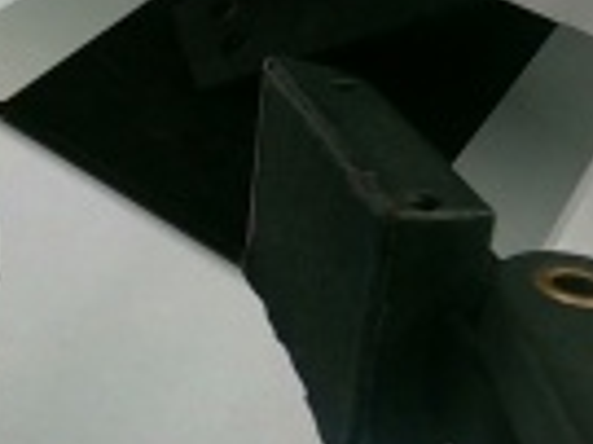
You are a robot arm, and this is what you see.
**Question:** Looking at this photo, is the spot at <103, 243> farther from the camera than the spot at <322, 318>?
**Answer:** yes

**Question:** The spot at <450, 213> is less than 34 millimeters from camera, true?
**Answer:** no

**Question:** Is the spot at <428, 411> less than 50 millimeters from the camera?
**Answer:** no

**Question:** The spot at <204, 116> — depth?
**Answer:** 260 millimeters

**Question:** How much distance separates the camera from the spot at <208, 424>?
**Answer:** 196 millimeters

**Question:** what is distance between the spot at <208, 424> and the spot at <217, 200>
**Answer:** 63 millimeters

